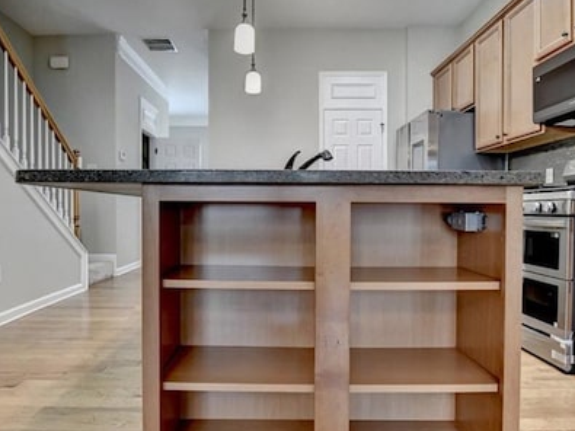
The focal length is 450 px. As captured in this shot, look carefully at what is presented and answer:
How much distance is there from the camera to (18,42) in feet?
16.3

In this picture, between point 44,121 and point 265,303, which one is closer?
point 265,303

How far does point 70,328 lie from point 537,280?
293cm

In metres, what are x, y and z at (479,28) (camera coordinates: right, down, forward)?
(1.76, -1.71, 4.09)

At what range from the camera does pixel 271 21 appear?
4724mm

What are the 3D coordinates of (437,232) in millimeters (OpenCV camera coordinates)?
(453, 51, 1343)

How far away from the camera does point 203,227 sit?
137cm

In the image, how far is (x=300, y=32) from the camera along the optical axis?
493 cm

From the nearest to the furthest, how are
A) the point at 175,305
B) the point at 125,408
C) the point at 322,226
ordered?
the point at 322,226
the point at 175,305
the point at 125,408

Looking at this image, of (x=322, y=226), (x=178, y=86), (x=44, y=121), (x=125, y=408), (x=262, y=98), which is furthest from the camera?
(x=178, y=86)

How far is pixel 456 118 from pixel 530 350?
2.18 m

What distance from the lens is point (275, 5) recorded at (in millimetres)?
4360

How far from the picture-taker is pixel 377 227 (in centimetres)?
134

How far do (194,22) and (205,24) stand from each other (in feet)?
0.40

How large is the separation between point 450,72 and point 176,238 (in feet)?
12.7

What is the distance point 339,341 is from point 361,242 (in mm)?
362

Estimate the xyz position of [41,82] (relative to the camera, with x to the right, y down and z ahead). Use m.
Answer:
(-2.88, -1.56, 5.27)

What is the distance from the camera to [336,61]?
4940 millimetres

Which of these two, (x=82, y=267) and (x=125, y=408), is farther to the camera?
(x=82, y=267)

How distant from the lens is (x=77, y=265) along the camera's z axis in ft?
14.1

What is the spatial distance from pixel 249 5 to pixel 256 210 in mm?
3589

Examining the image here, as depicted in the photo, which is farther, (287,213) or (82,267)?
(82,267)

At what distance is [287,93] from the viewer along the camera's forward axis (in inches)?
194
